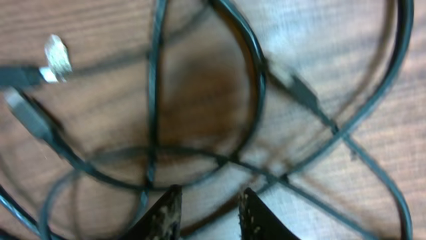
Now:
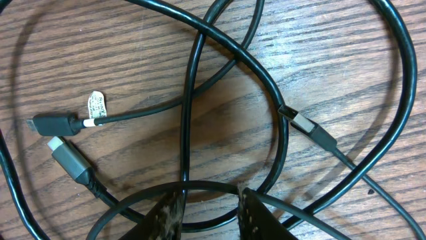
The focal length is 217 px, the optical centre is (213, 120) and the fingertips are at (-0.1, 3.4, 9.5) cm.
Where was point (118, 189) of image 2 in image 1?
[87, 151]
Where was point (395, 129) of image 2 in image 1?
[383, 86]
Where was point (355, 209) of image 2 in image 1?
[336, 176]
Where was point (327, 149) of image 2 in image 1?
[308, 106]
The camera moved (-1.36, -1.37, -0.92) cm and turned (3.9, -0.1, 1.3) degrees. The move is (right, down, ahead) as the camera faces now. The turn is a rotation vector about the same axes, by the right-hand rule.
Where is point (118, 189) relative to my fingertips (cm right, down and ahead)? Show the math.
Same point in image 1: (87, 151)
Lens distortion: small
With the camera's turn undone = (87, 151) rotated by (-3.9, 0.1, -1.3) degrees = (87, 169)
Disparity in x = 87 - 118 = -31 px
Pixels from centre = 87 - 213 = -126 px
Depth = (focal length * move right - pixels from centre * move ahead) / disparity = (217 * (-1.36) - (-126) * (-0.92)) / (-31) = (-295.12 - 115.92) / (-31) = -411.04 / (-31) = 13.3 cm
Right of the camera = (x - centre x) * depth / focal length = (118 - 213) * 13.3 / 217 = -5.8 cm
Down from the camera = (y - centre y) * depth / focal length = (189 - 120) * 13.3 / 217 = 4.2 cm
From the fingertips = (right, down, depth) - fingertips = (-5.8, 4.2, 13.3) - (-0.1, 3.4, 9.5) = (-5.7, 0.8, 3.8) cm
Between the fingers? no
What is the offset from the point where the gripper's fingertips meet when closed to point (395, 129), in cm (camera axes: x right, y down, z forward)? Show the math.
Same point in image 1: (383, 86)
Lens distortion: small
With the camera's turn undone = (383, 86) rotated by (-3.9, 0.1, -1.3) degrees = (381, 97)
Disparity in y = 97 - 129 = -32 px
Pixels from centre = 97 - 120 = -23 px
Depth = (focal length * move down - pixels from centre * move ahead) / disparity = (217 * (-1.37) - (-23) * (-0.92)) / (-32) = (-297.29 - 21.16) / (-32) = -318.45 / (-32) = 10.0 cm
Right of the camera = (x - centre x) * depth / focal length = (395 - 213) * 10.0 / 217 = 8.4 cm
Down from the camera = (y - centre y) * depth / focal length = (129 - 120) * 10.0 / 217 = 0.4 cm
From the fingertips = (right, down, depth) - fingertips = (8.4, 0.4, 10.0) - (-0.1, 3.4, 9.5) = (8.5, -3.0, 0.5) cm
Between the fingers? no
